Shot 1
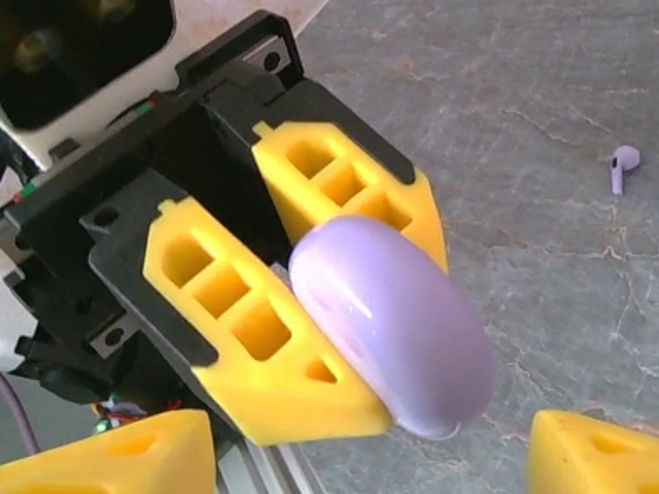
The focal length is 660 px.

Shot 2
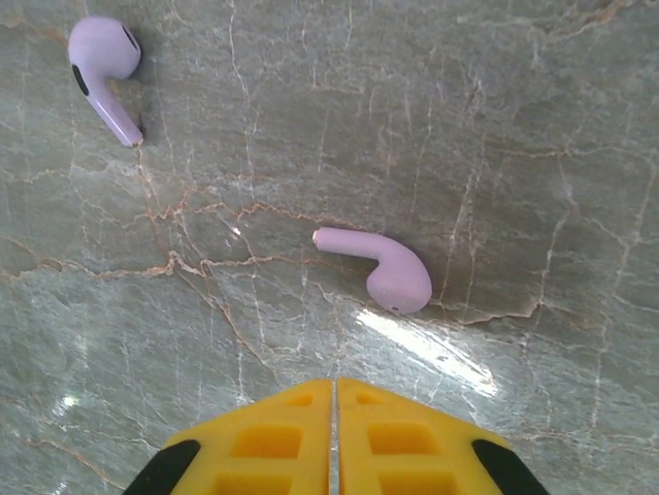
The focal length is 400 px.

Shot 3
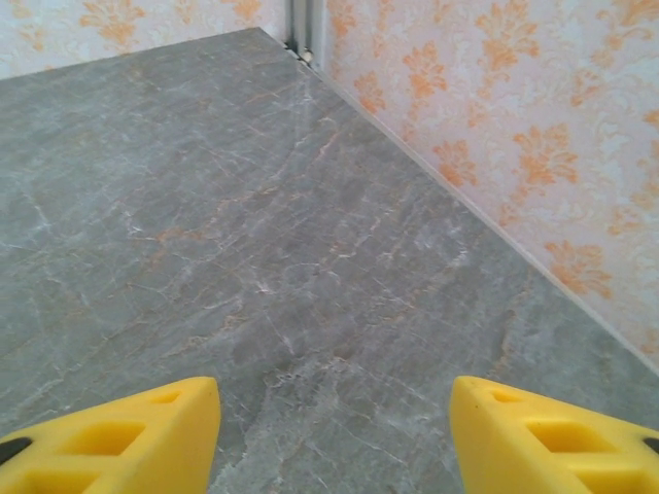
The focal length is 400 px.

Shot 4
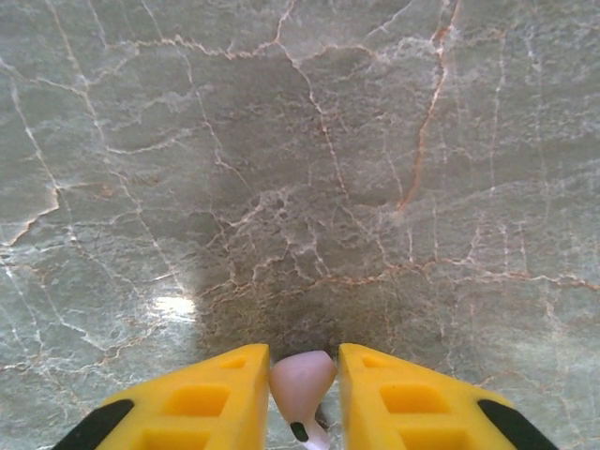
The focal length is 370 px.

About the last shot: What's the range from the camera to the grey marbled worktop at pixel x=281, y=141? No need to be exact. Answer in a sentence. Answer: The depth of the grey marbled worktop at pixel x=281, y=141 is 8 cm.
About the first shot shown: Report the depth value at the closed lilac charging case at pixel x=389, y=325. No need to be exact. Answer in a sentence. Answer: From the lens, the closed lilac charging case at pixel x=389, y=325 is about 12 cm away.
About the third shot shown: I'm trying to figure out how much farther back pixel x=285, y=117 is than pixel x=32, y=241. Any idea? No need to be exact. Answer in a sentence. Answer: Along the depth axis, pixel x=285, y=117 lies beyond pixel x=32, y=241 by 11 cm.
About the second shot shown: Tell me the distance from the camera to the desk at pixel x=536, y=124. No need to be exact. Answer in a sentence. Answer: Measured from the camera, the desk at pixel x=536, y=124 is 8 cm away.
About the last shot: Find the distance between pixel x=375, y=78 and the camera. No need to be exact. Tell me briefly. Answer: In camera coordinates, pixel x=375, y=78 has a depth of 7 cm.
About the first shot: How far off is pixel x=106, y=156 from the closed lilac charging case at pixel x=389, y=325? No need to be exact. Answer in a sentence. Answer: The distance of the closed lilac charging case at pixel x=389, y=325 from pixel x=106, y=156 is about 8 cm.
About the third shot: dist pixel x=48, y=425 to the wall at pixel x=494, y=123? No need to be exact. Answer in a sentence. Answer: From pixel x=48, y=425 to the wall at pixel x=494, y=123 it is 34 cm.
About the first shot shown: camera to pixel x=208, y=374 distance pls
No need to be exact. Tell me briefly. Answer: Looking through the camera, pixel x=208, y=374 is about 13 cm away.
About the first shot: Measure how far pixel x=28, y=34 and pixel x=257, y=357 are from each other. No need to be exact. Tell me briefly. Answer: The distance from pixel x=28, y=34 to pixel x=257, y=357 is 8 cm.
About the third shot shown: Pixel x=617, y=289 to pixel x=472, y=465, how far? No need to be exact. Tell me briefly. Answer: Straight-line distance, pixel x=617, y=289 to pixel x=472, y=465: 28 cm.
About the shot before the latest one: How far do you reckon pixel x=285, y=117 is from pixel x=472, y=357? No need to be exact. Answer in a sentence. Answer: Measured in 3D, the distance from pixel x=285, y=117 to pixel x=472, y=357 is 26 cm.
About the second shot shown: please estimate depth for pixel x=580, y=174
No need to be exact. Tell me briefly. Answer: The range from the camera to pixel x=580, y=174 is 8 cm.
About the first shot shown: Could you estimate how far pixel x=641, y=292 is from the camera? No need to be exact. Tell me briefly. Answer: The distance from the camera to pixel x=641, y=292 is 37 cm.
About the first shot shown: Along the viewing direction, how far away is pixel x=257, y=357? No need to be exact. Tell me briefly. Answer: From the lens, pixel x=257, y=357 is about 14 cm away.
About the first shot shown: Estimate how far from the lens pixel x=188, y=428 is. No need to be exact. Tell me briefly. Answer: The depth of pixel x=188, y=428 is 9 cm.
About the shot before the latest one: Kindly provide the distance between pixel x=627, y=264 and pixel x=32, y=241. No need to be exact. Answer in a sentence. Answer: Taking depth into account, pixel x=627, y=264 and pixel x=32, y=241 are 41 cm apart.
